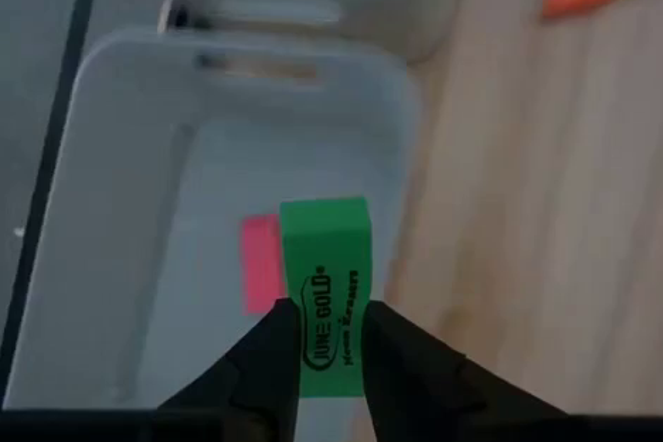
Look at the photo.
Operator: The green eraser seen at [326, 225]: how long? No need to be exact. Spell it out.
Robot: Five centimetres.
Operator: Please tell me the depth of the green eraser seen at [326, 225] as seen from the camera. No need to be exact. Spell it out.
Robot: Nine centimetres.
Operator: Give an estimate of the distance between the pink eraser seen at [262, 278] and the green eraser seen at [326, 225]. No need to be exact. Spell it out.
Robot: Fourteen centimetres.
